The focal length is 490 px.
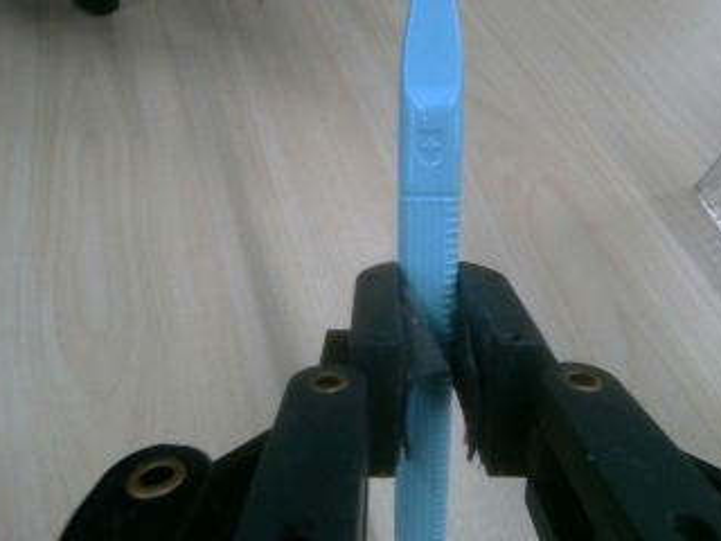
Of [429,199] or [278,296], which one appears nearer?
[429,199]

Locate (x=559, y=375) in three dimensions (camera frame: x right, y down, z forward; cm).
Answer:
(2.8, 1.5, 6.8)

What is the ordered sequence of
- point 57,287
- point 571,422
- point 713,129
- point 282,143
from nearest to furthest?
point 571,422 → point 57,287 → point 282,143 → point 713,129

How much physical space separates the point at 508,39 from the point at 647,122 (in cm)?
9.5

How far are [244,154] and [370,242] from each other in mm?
73

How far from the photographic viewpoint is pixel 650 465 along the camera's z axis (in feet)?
0.17

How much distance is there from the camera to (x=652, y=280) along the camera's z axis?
0.21 m

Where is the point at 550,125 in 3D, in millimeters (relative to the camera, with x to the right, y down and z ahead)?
(101, -77, 254)

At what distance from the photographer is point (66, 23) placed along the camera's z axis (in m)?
0.26

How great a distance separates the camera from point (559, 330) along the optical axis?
0.633ft

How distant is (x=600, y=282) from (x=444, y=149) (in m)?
0.16

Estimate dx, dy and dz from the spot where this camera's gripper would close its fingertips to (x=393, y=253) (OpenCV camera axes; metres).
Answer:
(0.000, -0.014, 0.093)

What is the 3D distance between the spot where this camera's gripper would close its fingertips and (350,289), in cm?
8.5

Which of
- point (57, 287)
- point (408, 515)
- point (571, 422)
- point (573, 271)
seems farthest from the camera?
point (573, 271)

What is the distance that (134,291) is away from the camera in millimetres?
187

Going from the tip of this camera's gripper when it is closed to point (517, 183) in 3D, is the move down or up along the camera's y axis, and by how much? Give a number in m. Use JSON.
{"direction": "up", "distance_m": 0.048}

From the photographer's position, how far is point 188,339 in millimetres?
180

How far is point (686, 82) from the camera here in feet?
0.94

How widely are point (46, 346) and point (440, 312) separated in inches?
6.00

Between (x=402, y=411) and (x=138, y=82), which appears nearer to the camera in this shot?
(x=402, y=411)

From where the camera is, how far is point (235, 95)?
245 mm

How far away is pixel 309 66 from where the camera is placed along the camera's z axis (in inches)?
10.31

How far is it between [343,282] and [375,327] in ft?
0.40

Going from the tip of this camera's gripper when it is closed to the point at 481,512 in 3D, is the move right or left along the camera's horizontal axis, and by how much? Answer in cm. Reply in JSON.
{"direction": "right", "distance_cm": 2.5}

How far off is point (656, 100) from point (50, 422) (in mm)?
328

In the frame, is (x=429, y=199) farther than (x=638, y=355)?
No

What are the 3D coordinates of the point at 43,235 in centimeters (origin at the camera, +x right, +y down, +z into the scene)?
(-12.4, -1.4, 19.7)
